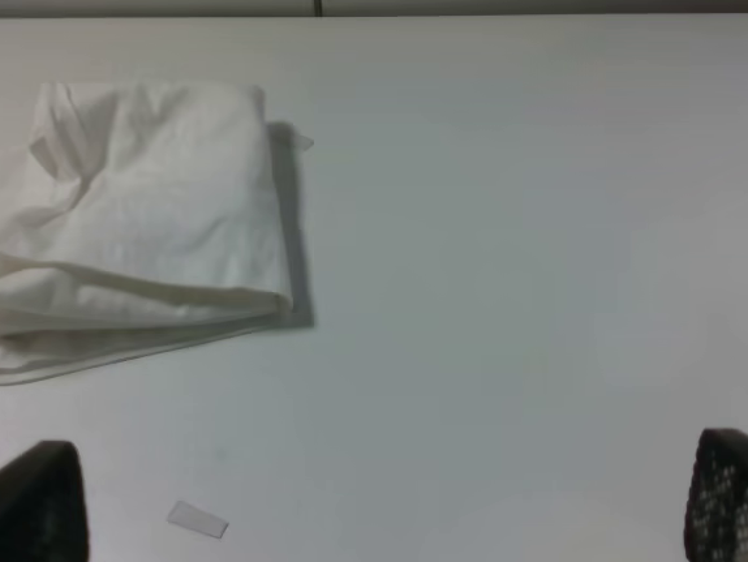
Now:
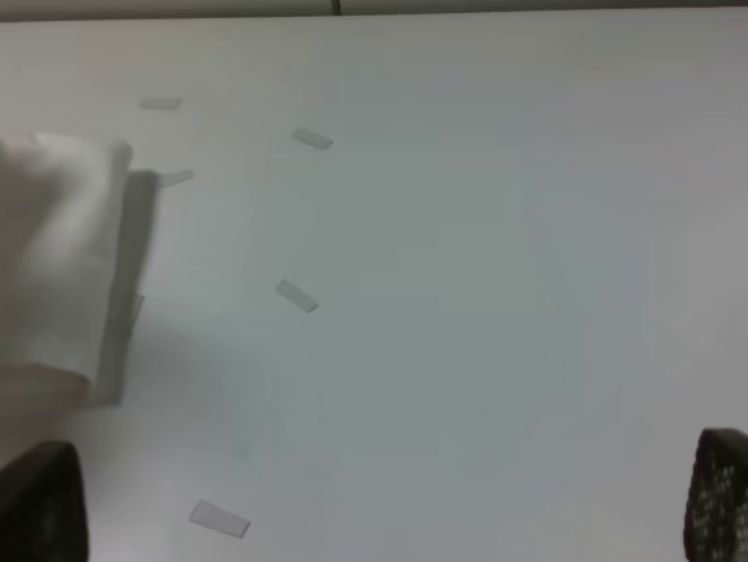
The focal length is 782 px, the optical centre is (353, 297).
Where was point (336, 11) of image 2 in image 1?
[318, 12]
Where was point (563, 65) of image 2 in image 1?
[546, 69]
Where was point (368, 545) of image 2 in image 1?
[347, 546]
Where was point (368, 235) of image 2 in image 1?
[350, 235]
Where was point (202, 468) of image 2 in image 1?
[181, 469]
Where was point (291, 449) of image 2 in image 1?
[270, 449]
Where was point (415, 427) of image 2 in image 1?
[395, 427]
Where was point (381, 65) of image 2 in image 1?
[364, 66]
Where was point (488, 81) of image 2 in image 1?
[471, 83]
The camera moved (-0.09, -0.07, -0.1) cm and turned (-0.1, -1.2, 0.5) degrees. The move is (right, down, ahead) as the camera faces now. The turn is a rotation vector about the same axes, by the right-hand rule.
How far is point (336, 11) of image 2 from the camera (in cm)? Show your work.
In image 1: (318, 12)
Lens distortion: small
Without the rotation = (318, 12) rotated by (0.1, 1.2, -0.5) degrees = (332, 11)
Disparity in x = 332 - 336 = -4 px, too small to triangulate
Depth by eye ≈ 66.1 cm
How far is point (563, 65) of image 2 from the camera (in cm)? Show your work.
In image 1: (546, 69)
Lens distortion: small
Without the rotation = (546, 69) rotated by (0.1, 1.2, -0.5) degrees = (562, 65)
Disparity in x = 562 - 563 = -1 px, too small to triangulate
Depth by eye ≈ 58.5 cm
